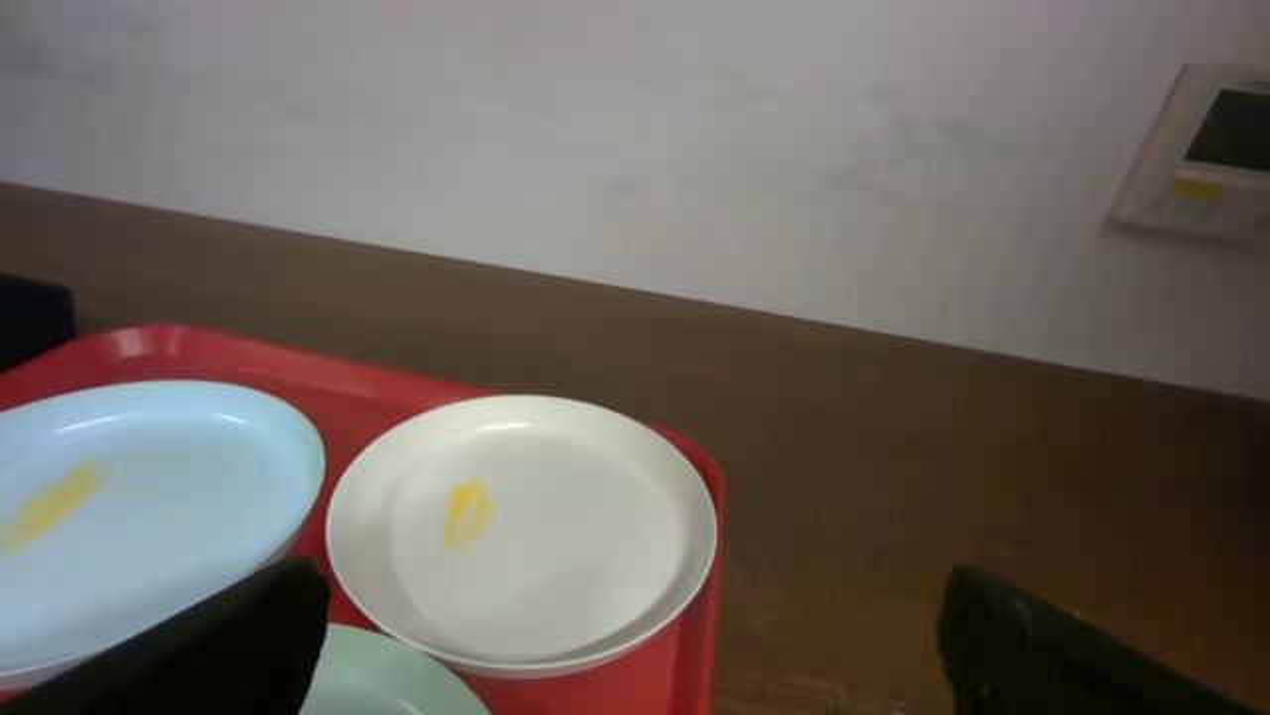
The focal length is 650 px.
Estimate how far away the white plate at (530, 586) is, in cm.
31.1
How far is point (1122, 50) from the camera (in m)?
0.482
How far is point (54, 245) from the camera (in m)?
0.554
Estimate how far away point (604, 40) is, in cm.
53.3
